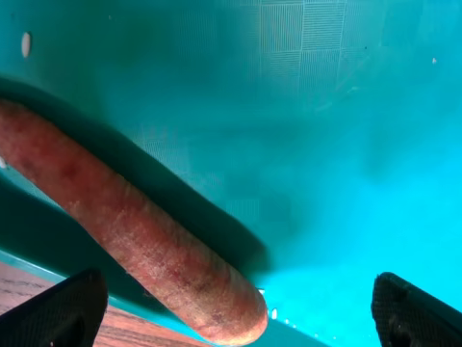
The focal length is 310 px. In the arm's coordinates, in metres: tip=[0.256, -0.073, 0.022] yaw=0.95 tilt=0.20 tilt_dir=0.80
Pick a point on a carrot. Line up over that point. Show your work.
Carrot: pixel (183, 273)
Where the gripper would land: (222, 223)
Error right in the image ≈ -0.016 m
Error up in the image ≈ 0.000 m
Image right, in the arm's axes = (cos(yaw), sin(yaw)) = (cos(0.95), sin(0.95)) = (0.582, 0.813)
Image up, in the arm's axes = (-sin(yaw), cos(yaw)) = (-0.813, 0.582)
Move = error right · image right + error up · image up = -0.016 · (0.582, 0.813) + 0.000 · (-0.813, 0.582) = (-0.009, -0.013) m
Target = tip + move = (0.256, -0.073) + (-0.009, -0.013) = (0.247, -0.086) m
Length of the move = √((-0.009)² + (-0.013)²) = 0.016 m
Lined up before the move (within 0.02 m)? 0.016 < 0.02, so yes
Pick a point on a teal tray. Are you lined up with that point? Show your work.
Teal tray: pixel (323, 124)
Where the gripper would land: (222, 223)
Error right in the image ≈ 0.036 m
Error up in the image ≈ 0.039 m
Image right, in the arm's axes = (cos(yaw), sin(yaw)) = (cos(0.95), sin(0.95)) = (0.582, 0.813)
Image up, in the arm's axes = (-sin(yaw), cos(yaw)) = (-0.813, 0.582)
Move = error right · image right + error up · image up = 0.036 · (0.582, 0.813) + 0.039 · (-0.813, 0.582) = (-0.011, 0.052) m
Target = tip + move = (0.256, -0.073) + (-0.011, 0.052) = (0.245, -0.021) m
Length of the move = √((-0.011)² + 0.052²) = 0.053 m
Lined up (within 0.02 m)? 0.053 ≥ 0.02, so no
